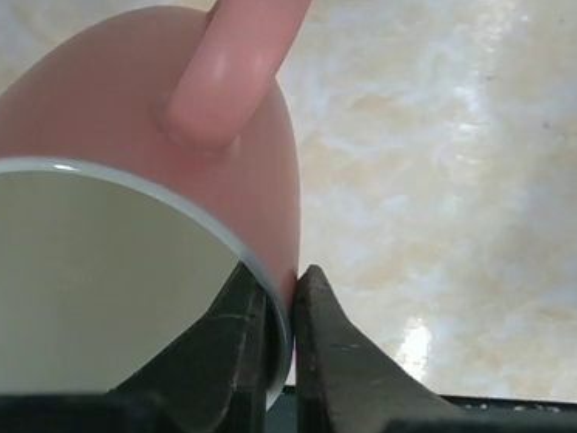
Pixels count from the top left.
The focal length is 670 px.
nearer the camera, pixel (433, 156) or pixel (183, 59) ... pixel (183, 59)
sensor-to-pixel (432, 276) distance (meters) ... 0.367
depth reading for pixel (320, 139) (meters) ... 0.325
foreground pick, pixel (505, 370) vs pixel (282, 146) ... pixel (282, 146)
